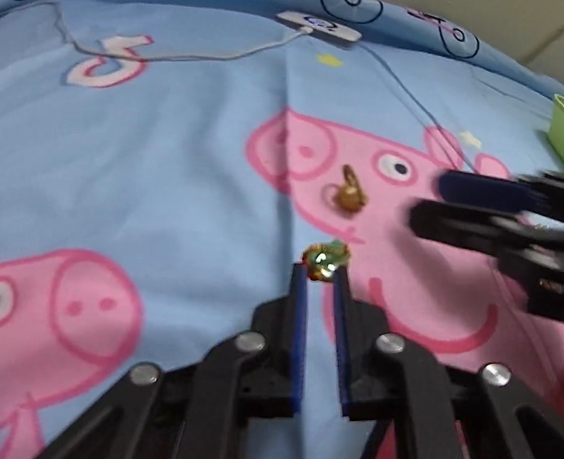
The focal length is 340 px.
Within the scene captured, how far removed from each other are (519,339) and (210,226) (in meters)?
0.174

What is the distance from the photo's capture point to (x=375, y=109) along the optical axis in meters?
0.258

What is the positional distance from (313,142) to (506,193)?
122 millimetres

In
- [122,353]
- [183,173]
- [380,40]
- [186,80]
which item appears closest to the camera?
[122,353]

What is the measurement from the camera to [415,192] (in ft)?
0.671

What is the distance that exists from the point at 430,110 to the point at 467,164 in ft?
0.236

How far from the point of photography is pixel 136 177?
0.558ft

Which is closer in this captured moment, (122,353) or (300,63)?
(122,353)

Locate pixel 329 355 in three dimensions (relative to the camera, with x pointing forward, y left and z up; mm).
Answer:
(133, -18, -52)

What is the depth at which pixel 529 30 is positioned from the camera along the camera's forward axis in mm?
357

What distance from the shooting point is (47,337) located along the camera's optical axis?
4.37 inches

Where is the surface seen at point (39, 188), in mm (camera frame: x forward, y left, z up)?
(152, 133, 18)

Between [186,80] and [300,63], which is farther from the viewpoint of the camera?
[300,63]

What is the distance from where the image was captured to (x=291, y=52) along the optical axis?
292 millimetres

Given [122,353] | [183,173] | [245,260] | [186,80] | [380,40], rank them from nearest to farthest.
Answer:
[122,353] < [245,260] < [183,173] < [186,80] < [380,40]

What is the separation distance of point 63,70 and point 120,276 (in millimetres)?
203

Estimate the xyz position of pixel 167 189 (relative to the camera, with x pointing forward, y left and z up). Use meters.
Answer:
(0.169, 0.059, 0.019)

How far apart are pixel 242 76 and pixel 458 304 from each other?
8.70 inches

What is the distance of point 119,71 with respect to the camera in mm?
229

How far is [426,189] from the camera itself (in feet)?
0.686

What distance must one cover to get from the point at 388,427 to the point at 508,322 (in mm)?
93

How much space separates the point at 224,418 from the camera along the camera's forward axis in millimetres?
59

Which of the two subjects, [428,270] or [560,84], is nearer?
[428,270]
